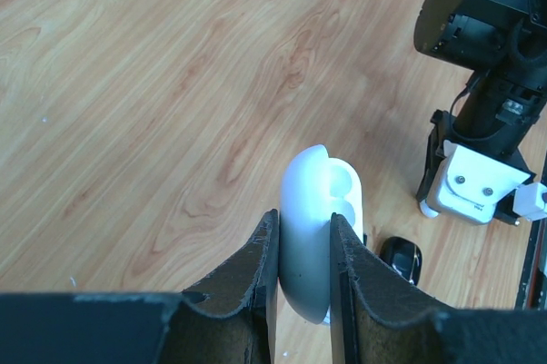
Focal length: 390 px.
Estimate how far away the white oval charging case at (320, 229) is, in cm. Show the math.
Real size ~ 6.1 cm
Endpoints: (319, 322), (322, 146)
Size in pixels = sqrt((322 - 319)**2 + (322 - 146)**2) = 176 px
Distance = focal length * real size / size in pixels = 390 * 6.1 / 176 = 13.5 cm
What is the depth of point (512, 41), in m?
0.270
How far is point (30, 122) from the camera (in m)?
0.297
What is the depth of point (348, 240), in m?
0.114
